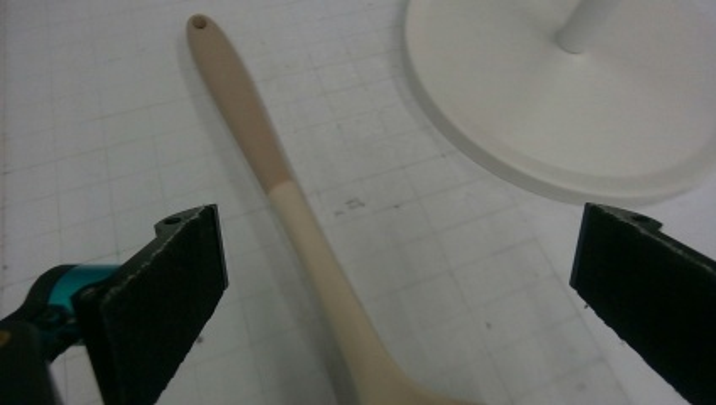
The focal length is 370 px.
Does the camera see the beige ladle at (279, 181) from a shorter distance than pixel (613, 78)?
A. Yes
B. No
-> A.
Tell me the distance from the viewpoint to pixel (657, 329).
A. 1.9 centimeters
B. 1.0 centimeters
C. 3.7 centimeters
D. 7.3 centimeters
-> D.
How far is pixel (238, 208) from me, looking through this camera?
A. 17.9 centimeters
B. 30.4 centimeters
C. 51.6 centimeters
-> A.
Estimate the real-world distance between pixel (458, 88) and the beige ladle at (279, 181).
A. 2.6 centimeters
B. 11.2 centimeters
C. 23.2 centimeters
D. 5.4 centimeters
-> B.
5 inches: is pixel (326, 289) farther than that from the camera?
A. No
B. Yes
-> B.
